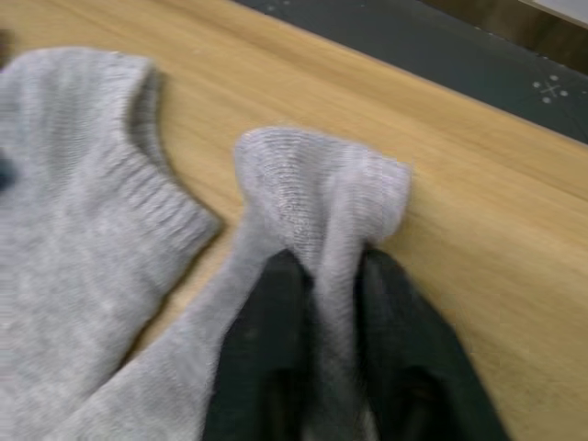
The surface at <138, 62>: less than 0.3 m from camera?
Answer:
yep
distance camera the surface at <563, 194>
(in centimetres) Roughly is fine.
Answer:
12
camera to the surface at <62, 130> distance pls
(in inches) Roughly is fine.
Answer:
5
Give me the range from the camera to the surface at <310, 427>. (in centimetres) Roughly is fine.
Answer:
7
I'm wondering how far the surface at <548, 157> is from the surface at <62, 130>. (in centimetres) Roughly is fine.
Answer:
18
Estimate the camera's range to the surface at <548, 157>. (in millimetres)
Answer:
128
